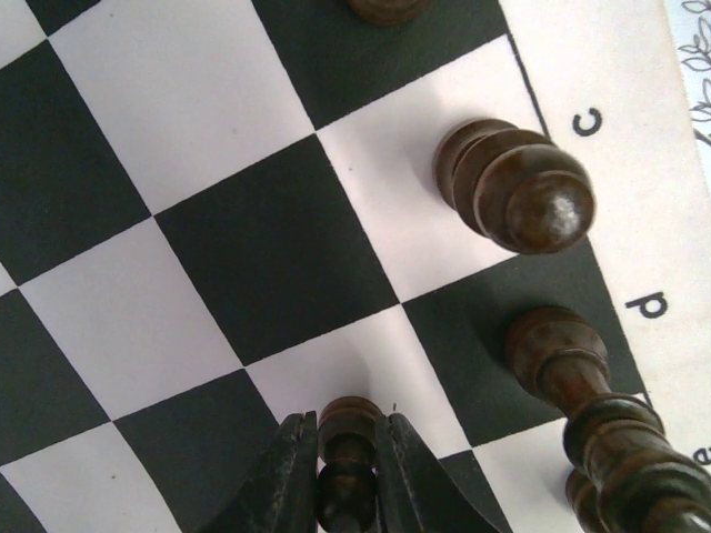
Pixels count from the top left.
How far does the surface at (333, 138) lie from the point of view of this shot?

around 88 mm

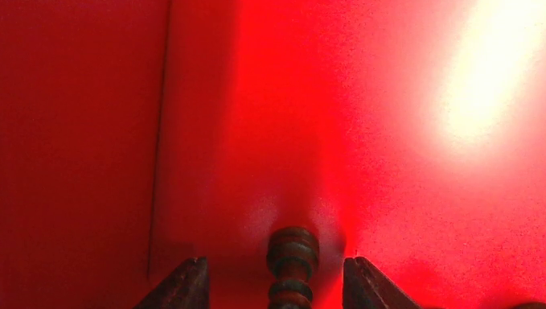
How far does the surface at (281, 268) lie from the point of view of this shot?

around 92 mm

